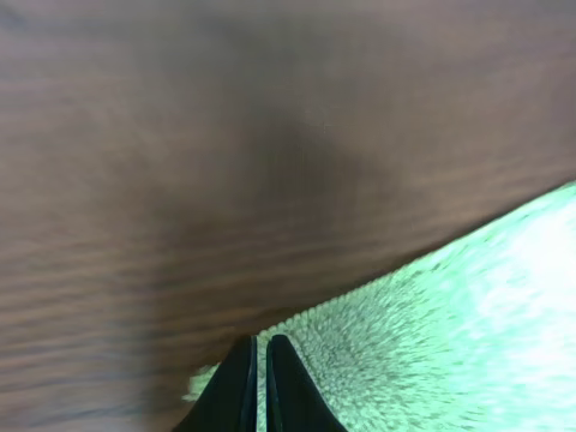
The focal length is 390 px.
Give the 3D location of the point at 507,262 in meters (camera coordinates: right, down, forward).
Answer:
(0.079, 0.017, 0.147)

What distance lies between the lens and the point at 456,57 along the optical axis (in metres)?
0.169

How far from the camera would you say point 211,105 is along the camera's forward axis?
151 millimetres

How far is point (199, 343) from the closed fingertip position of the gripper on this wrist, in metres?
0.041

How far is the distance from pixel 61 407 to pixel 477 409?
0.450ft

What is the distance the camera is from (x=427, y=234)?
0.148 meters

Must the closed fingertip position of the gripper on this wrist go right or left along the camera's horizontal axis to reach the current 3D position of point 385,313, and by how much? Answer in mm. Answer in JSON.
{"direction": "right", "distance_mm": 42}

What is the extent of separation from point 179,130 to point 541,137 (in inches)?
5.69

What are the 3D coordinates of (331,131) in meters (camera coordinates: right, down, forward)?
(0.017, -0.033, 0.154)

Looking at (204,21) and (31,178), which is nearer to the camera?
(31,178)

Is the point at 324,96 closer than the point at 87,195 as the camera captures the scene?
No

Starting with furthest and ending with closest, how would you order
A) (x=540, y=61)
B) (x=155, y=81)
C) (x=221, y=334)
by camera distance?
1. (x=540, y=61)
2. (x=155, y=81)
3. (x=221, y=334)

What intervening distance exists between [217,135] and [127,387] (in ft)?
0.308

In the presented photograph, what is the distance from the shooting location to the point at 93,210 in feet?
0.444

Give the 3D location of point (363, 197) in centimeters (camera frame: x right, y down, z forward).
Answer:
(2.8, -0.7, 14.8)

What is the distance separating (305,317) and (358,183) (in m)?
0.054

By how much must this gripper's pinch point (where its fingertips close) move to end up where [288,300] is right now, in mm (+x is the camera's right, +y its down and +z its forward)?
(8, -4, 41)

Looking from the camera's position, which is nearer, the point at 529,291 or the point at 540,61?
the point at 529,291

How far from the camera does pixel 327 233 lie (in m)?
0.143

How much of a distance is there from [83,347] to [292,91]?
0.396 ft

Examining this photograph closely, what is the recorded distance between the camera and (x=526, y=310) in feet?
0.473

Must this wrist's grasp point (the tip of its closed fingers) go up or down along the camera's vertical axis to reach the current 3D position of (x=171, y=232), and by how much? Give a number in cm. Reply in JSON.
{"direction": "up", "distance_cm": 2.8}

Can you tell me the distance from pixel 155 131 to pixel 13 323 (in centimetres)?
8.3

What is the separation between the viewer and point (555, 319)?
0.474ft

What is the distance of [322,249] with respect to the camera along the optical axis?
0.142 meters

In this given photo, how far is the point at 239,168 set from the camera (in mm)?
146

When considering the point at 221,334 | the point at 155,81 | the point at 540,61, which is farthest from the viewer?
the point at 540,61
